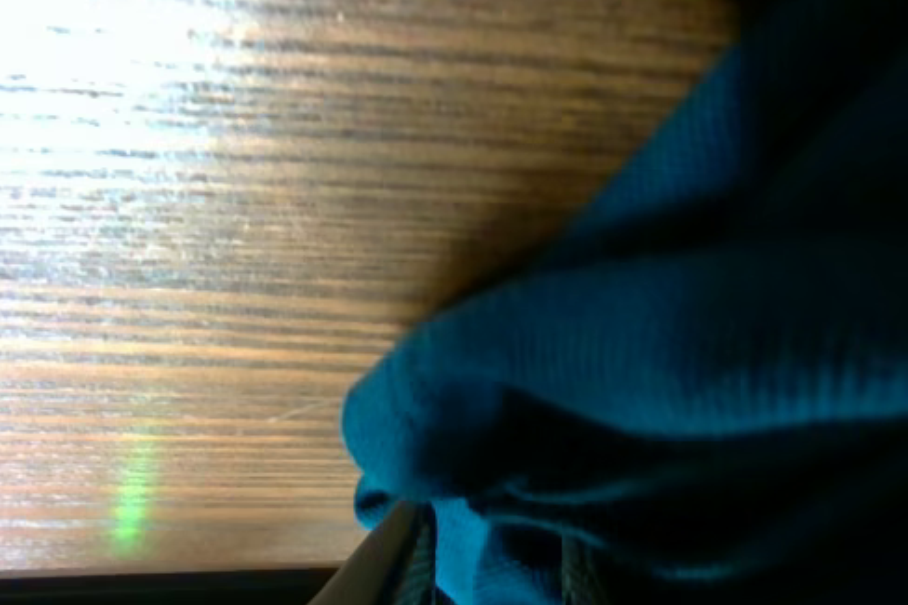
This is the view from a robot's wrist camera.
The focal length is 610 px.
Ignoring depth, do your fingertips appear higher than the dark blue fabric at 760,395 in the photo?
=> no
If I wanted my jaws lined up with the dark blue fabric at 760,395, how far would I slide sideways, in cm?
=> right 3.0cm
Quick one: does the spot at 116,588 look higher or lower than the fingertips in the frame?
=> lower
